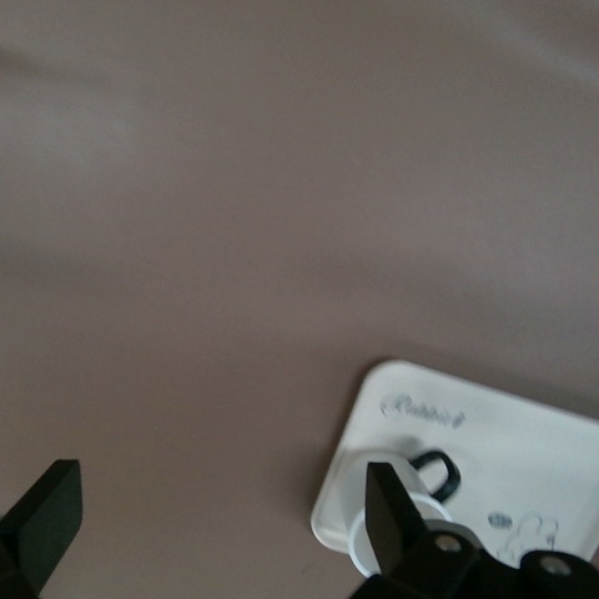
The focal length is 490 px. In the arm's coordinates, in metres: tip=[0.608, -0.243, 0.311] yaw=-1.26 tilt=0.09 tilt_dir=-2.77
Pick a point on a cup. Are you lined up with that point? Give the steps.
Cup: at (428, 499)
Spot straight below the gripper: (241, 310)
Error right in the image: about 0.160 m
Error up in the image: about -0.154 m
Image right, in the arm's axes = (cos(yaw), sin(yaw)) = (cos(-1.26), sin(-1.26)) = (0.306, -0.952)
Image up, in the arm's axes = (-sin(yaw), cos(yaw)) = (0.952, 0.306)
Move = error right * image right + error up * image up = 0.160 * (0.306, -0.952) + (-0.154) * (0.952, 0.306) = (-0.098, -0.199) m
New position = tip + move = (0.608, -0.243) + (-0.098, -0.199) = (0.510, -0.442) m
Length of the move = sqrt((-0.098)^2 + (-0.199)^2) = 0.222 m
Lined up (within 0.02 m)? 0.222 >= 0.02, so no
